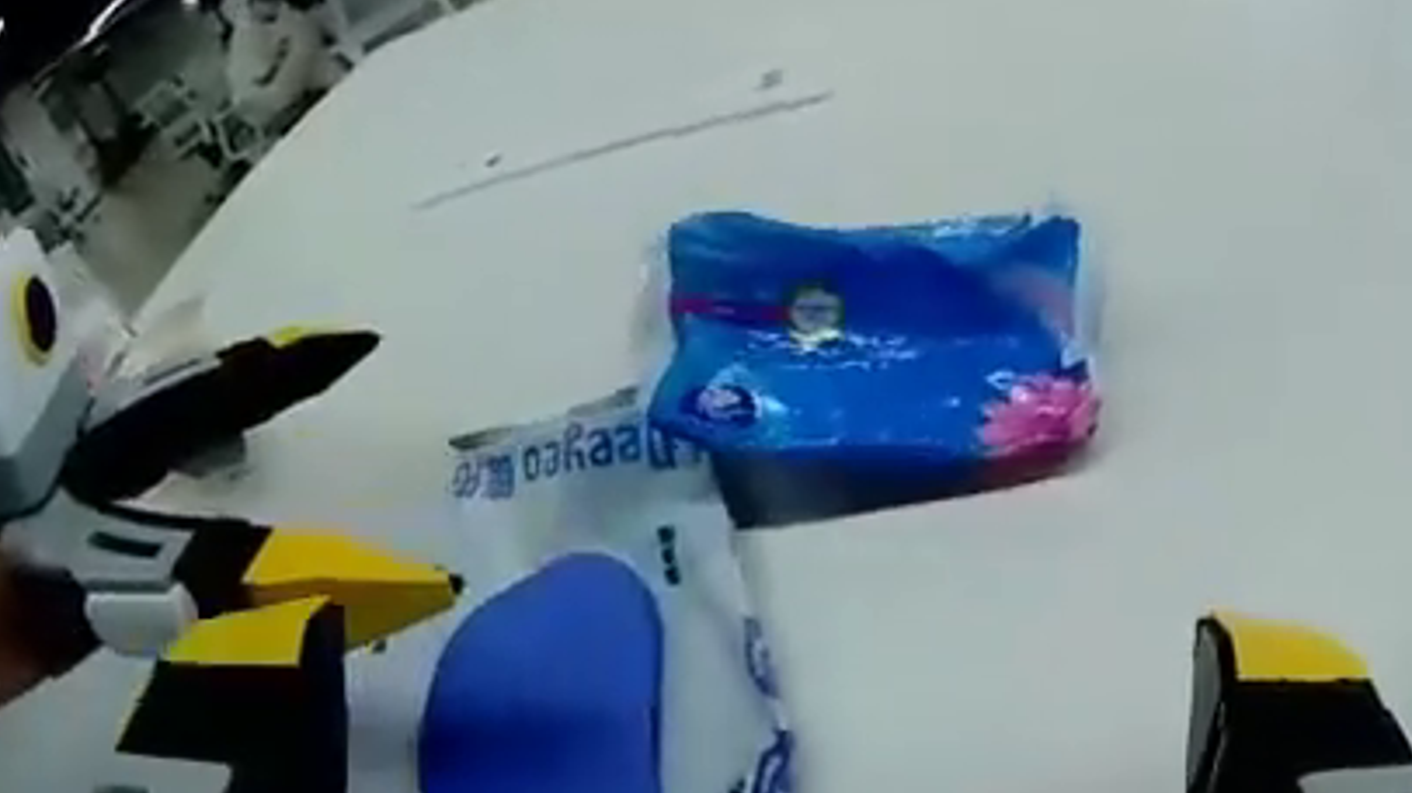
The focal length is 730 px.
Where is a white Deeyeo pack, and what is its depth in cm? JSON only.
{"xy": [551, 791], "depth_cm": 15.5}
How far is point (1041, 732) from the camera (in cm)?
14.5
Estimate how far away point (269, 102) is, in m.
2.748
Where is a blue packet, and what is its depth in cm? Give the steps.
Pixel: (878, 356)
Edges: (659, 370), (1093, 370)
Span in pixels = 1093 − 659 = 434 px
Actual span ≈ 13.0 cm
Distance = focal length × actual span ÷ span in pixels = 730 × 13.0 ÷ 434 = 21.9 cm
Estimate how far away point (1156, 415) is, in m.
0.199
